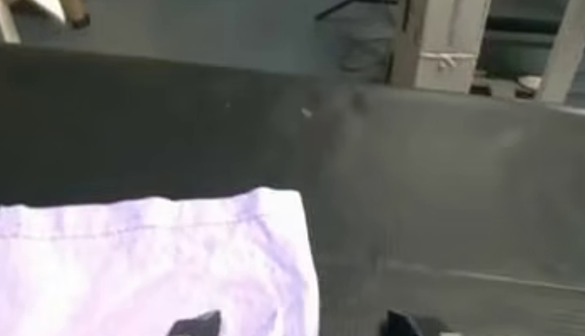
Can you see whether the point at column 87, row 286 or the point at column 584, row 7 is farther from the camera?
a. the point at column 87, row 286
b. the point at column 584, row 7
b. the point at column 584, row 7
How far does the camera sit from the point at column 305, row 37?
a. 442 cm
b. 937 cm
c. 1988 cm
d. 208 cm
d. 208 cm
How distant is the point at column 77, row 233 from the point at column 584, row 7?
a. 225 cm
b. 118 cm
b. 118 cm
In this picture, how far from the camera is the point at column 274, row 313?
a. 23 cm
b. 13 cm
a. 23 cm
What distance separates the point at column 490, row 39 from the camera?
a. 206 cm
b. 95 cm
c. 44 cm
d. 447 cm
a. 206 cm
